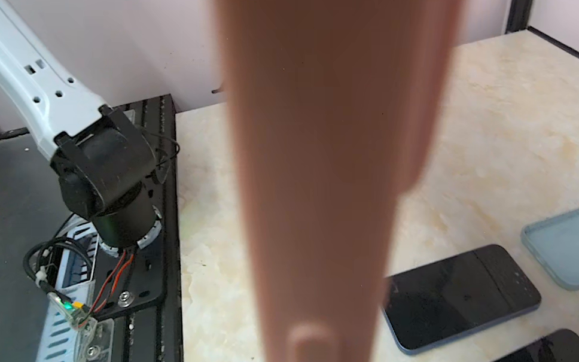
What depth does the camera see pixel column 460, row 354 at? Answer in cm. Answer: It's about 35.7 centimetres away.
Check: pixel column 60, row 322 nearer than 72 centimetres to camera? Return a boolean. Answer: true
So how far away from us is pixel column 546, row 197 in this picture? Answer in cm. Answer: It's roughly 46.2 centimetres from the lens.
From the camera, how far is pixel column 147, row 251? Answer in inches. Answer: Pixel column 147, row 251 sits about 18.7 inches away.
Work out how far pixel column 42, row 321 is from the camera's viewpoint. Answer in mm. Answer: Its depth is about 437 millimetres.
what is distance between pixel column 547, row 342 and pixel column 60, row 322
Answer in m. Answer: I get 0.458 metres.
